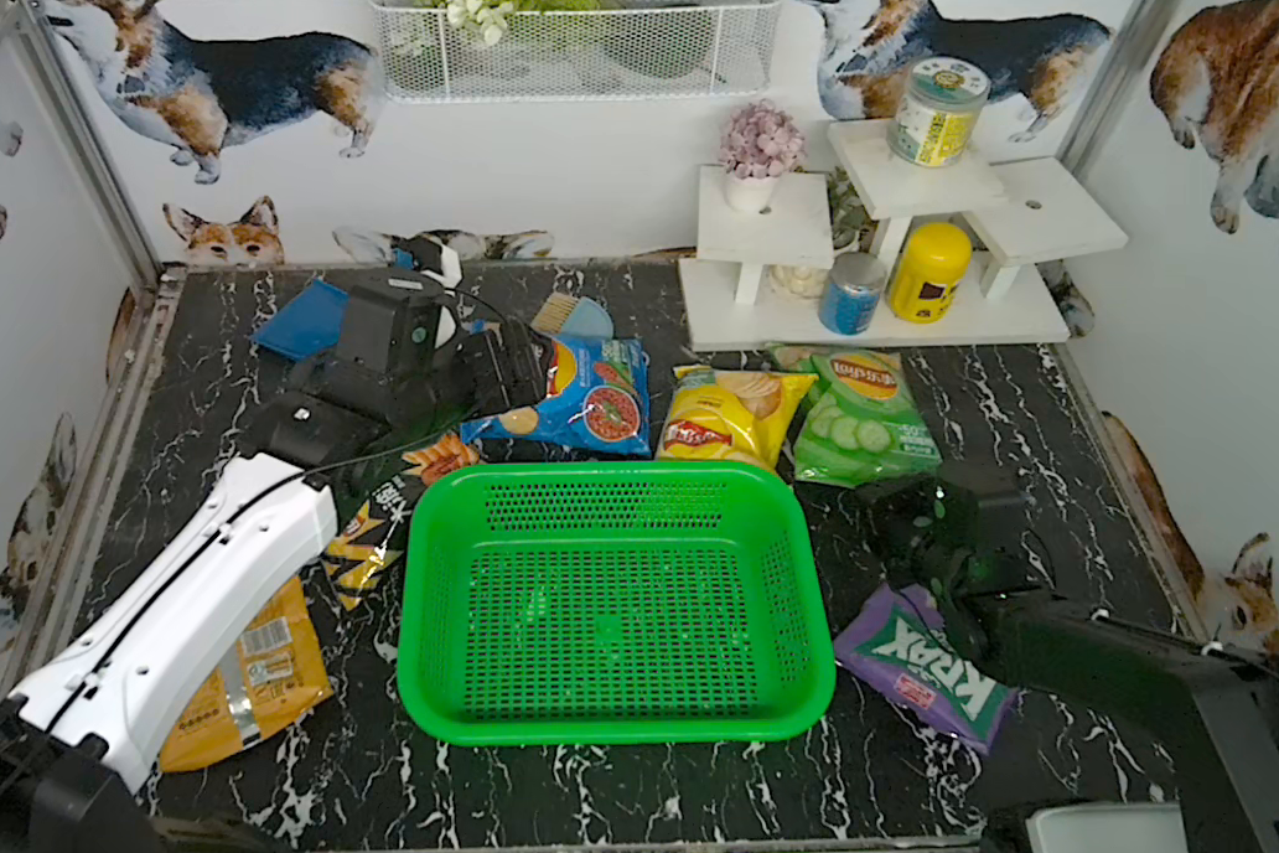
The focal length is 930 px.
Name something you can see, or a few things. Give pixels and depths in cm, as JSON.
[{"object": "white tiered display shelf", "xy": [866, 248], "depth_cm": 114.5}, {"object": "pink flower in white pot", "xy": [759, 141], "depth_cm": 99.8}, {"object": "yellow canister", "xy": [930, 268], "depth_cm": 108.5}, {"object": "blue glitter can", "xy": [852, 293], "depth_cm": 109.7}]
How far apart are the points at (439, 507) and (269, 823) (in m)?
0.31
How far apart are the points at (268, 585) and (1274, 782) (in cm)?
51.9
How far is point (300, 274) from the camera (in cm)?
125.1
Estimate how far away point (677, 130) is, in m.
1.12
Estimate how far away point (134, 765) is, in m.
0.43
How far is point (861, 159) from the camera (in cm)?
103.2
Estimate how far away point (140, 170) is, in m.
1.14
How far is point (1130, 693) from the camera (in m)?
0.55
